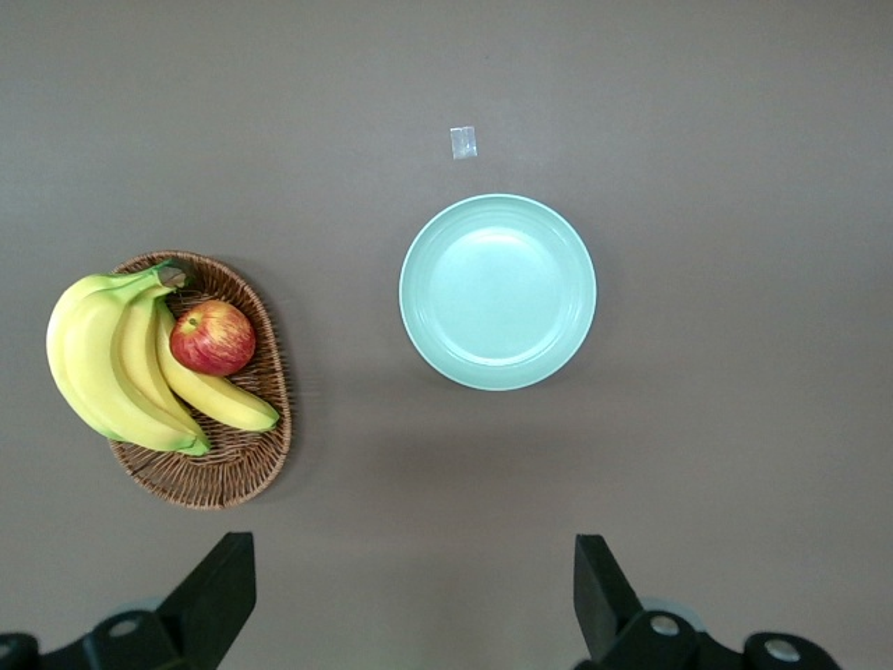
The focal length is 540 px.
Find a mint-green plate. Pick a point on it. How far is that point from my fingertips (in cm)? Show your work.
Where the fingertips would meet: at (416, 545), depth ≈ 16.4 cm
Mint-green plate: at (497, 278), depth ≈ 55.8 cm
Forward = object depth - fingertip depth = 55.8 - 16.4 = 39.4 cm
Right of the fingertips ≈ 5.8 cm
Down from the fingertips ≈ -12.7 cm
Straight-line distance = sqrt(forward^2 + right^2 + down^2) = sqrt(39.4^2 + 5.8^2 + (-12.7)^2) = 41.8 cm
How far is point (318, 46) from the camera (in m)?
0.534
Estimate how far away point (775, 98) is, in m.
0.524
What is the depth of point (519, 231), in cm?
54.9
